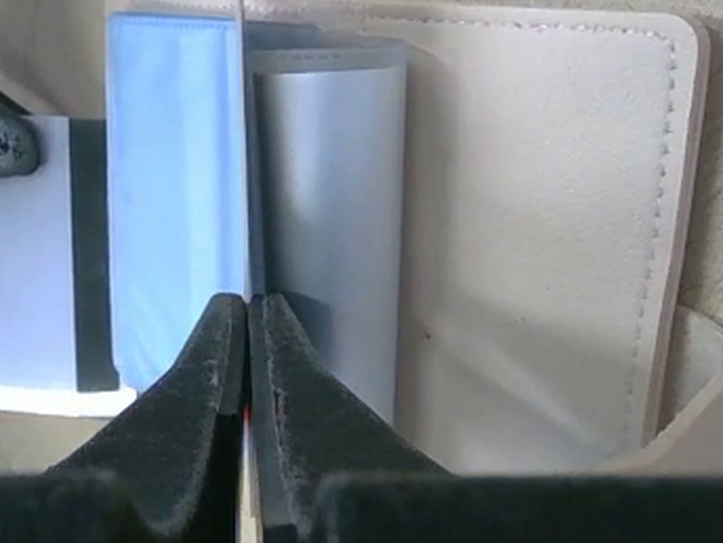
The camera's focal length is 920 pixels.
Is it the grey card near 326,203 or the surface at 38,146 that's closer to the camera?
grey card near 326,203
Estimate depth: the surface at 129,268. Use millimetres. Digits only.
213
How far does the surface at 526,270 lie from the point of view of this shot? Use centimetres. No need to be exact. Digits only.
16
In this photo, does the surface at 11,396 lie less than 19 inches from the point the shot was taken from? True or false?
True.
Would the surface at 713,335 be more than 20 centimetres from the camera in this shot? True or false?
False.
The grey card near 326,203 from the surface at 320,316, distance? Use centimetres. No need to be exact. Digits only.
2
